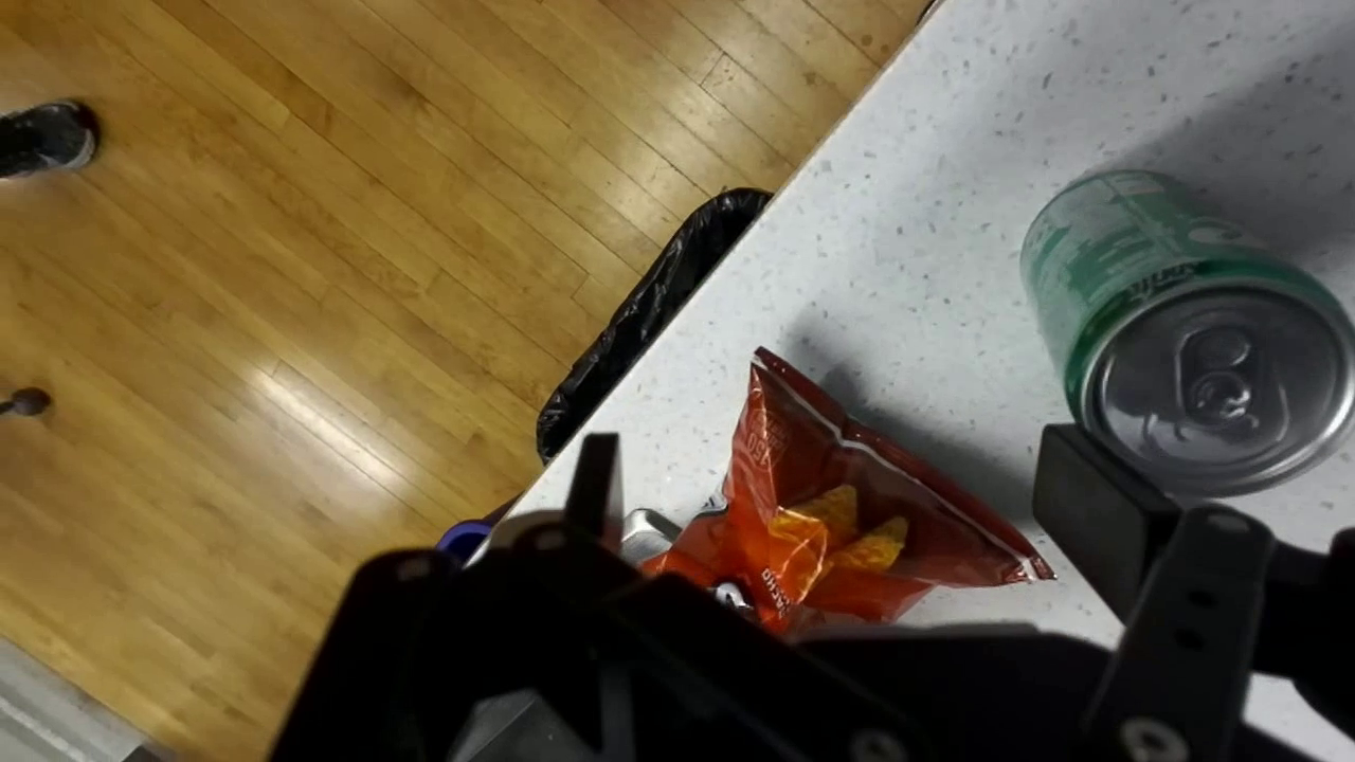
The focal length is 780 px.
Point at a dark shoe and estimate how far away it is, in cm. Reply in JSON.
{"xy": [47, 138], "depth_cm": 122.9}
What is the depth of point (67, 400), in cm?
155.7
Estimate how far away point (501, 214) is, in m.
1.169
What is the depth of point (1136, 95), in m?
0.231
